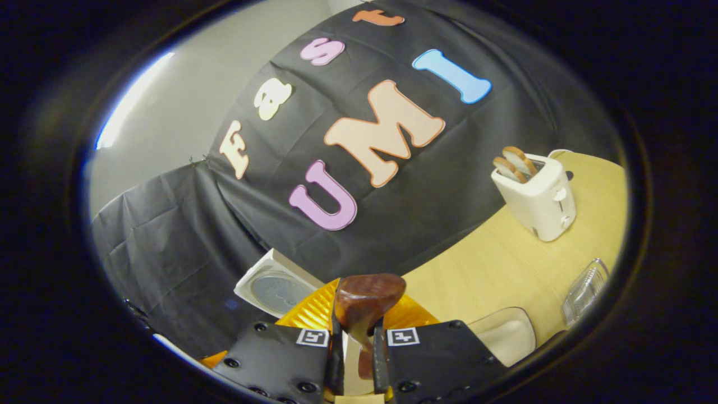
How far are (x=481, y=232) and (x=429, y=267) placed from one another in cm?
23.7

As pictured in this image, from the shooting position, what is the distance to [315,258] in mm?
846

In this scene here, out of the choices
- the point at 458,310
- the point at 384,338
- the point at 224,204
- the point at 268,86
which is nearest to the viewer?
the point at 384,338

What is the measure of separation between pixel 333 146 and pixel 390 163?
22.9cm

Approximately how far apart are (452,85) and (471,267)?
69.7cm

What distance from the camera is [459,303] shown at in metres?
0.337

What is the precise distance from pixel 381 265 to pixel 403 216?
0.927 feet

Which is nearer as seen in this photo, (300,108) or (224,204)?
(300,108)

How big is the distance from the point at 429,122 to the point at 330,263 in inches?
31.91

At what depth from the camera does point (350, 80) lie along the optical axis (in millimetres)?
542

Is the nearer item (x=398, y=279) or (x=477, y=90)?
(x=398, y=279)

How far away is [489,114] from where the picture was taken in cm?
42.7

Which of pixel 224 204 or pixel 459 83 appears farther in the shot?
pixel 224 204

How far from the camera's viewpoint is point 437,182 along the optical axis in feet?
1.927

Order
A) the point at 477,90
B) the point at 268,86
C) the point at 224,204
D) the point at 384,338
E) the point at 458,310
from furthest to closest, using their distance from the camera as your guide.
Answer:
the point at 224,204, the point at 268,86, the point at 477,90, the point at 458,310, the point at 384,338

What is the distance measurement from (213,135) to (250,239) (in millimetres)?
884

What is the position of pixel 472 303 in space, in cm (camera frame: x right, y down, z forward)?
(27.5, 26.5, 30.6)

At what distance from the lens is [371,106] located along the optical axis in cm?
55.9

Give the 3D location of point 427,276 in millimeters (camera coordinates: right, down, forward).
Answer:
(240, 274, 544)

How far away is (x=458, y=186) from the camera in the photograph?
567 millimetres

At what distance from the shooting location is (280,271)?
339 millimetres

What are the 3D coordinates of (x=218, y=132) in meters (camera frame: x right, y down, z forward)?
(-0.941, -0.562, 0.836)

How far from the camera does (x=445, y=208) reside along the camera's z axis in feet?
1.992
